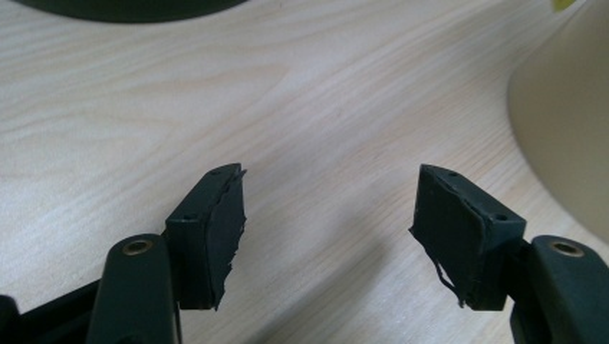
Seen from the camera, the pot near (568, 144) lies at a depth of 131 mm.
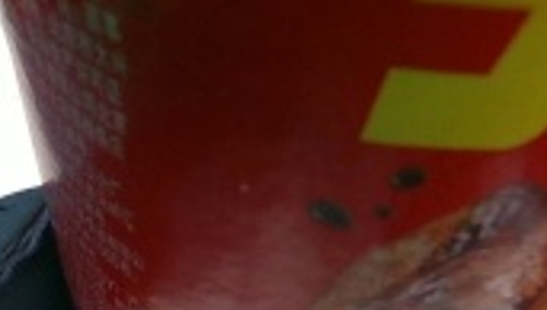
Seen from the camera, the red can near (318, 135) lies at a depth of 46 mm.
